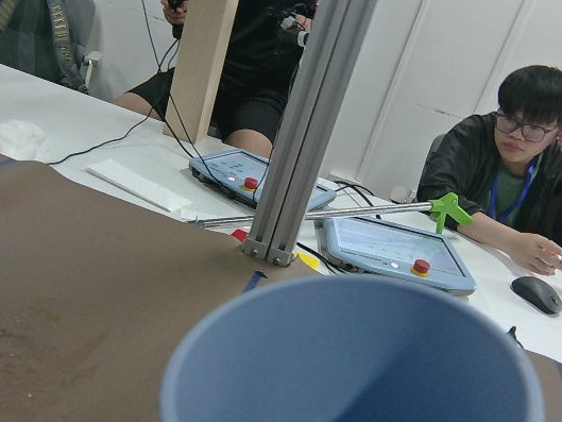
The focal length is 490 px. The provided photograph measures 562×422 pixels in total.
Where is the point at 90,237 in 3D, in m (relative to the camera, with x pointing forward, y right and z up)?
(0.592, -0.226, -0.031)

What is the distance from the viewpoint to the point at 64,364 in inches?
16.45

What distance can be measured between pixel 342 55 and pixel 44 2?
227.2 centimetres

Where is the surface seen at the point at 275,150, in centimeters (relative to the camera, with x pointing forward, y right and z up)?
(58.8, -0.6, 7.3)

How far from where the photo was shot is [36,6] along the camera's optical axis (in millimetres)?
2296

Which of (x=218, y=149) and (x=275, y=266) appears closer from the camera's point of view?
(x=275, y=266)

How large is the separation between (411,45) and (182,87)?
4.726 feet

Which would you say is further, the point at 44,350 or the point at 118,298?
the point at 118,298

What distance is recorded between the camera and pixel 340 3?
0.515 meters

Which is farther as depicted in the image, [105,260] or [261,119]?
[261,119]

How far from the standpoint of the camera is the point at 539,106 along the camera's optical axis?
1.187 metres

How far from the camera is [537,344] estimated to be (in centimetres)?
85.5

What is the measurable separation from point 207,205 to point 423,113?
1718 millimetres

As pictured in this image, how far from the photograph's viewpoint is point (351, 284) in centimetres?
21.6

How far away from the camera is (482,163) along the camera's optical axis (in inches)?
54.00

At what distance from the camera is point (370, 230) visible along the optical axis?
1.030 m

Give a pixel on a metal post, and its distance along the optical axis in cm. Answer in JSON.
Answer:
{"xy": [304, 103], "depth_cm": 56.1}

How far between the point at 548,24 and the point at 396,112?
765 millimetres
